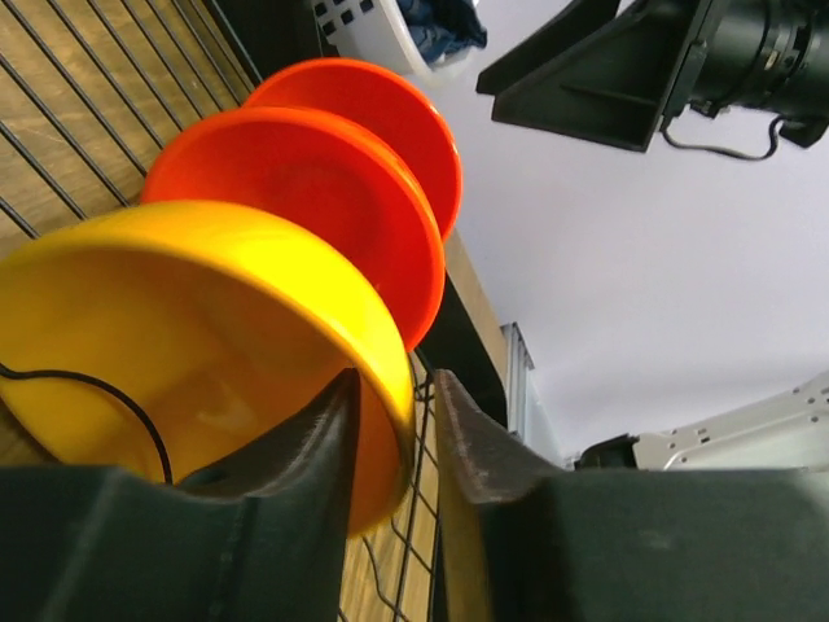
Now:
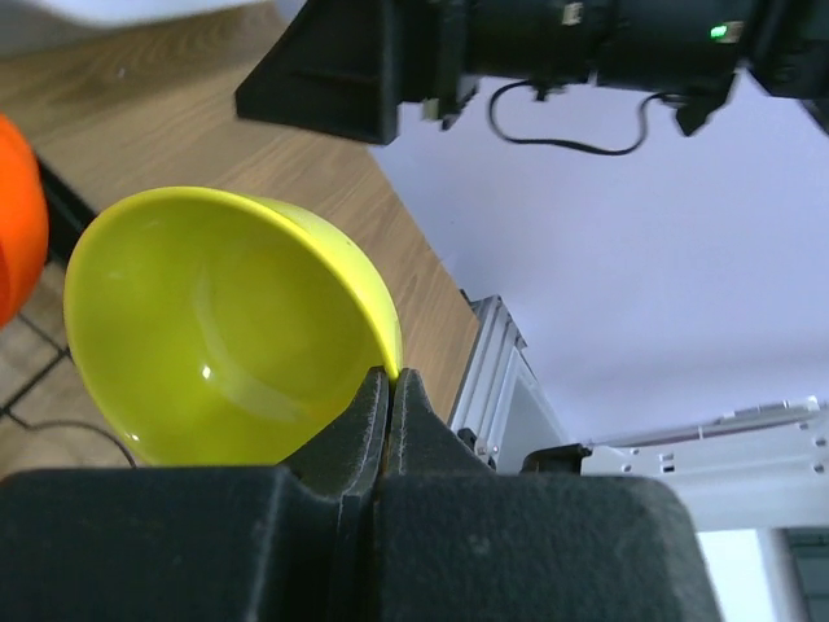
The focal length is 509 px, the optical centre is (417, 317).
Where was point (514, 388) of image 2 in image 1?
[531, 404]
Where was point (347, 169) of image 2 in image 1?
hidden
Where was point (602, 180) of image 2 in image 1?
[619, 233]
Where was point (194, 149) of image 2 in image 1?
hidden
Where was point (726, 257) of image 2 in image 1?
[705, 298]
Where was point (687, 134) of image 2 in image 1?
moved
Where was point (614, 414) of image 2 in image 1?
[601, 429]
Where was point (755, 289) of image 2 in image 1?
[724, 324]
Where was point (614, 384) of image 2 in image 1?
[604, 402]
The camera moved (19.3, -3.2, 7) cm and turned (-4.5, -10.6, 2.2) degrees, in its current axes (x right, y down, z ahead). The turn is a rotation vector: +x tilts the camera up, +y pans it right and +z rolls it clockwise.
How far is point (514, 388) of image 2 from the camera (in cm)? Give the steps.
Same point in image 1: (531, 404)
Lens distortion: small
Without the rotation = (531, 404) rotated by (4.5, 10.6, -2.2) degrees = (636, 361)
Shift in x = 636 − 514 = 122 px
Pixels from centre = 636 − 417 = 219 px
Depth = (focal length × move right − pixels from centre × move ahead) / shift = (509 × 19.3 − 219 × 7) / 122 = (9823.7 − 1533) / 122 = 8290.7 / 122 = 68.0 cm
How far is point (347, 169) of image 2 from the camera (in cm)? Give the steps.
Same point in image 1: hidden, so can't triangulate
Estimated depth ≈ 51.7 cm
